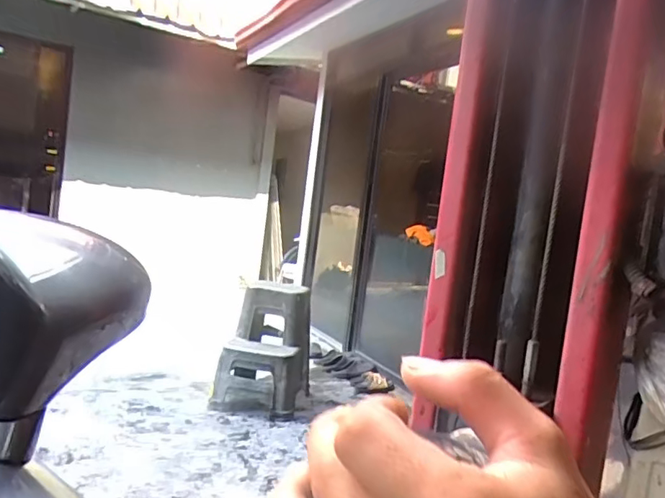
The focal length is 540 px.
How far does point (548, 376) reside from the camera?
0.779 m

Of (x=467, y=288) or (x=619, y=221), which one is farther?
(x=467, y=288)

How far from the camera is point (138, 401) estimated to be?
2601 millimetres

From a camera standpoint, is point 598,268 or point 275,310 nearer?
point 598,268

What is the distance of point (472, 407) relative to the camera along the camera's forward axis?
0.193 metres

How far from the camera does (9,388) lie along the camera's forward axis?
432 millimetres

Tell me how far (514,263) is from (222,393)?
6.731 ft

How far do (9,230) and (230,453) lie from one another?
1.919 meters

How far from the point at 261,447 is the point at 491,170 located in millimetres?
1881

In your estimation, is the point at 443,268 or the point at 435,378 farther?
the point at 443,268

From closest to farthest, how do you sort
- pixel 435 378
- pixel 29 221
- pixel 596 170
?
pixel 435 378 → pixel 29 221 → pixel 596 170

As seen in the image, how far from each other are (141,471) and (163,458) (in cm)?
13.4

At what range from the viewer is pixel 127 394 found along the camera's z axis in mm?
2634

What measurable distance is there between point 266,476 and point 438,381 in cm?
210.3

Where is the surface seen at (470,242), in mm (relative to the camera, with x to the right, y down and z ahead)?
(223, -11, 857)

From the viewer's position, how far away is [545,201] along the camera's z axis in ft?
2.597

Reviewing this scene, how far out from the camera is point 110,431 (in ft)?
7.537

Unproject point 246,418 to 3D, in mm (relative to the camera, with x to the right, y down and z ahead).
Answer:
(-399, 799, 2581)

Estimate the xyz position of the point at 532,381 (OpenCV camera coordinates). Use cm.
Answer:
(29.4, 19.4, 77.6)

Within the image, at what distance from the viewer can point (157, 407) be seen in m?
2.571

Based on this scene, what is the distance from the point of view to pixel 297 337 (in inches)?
109.09

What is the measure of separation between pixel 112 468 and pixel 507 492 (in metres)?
2.166

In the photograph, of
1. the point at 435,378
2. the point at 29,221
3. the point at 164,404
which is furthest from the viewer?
the point at 164,404
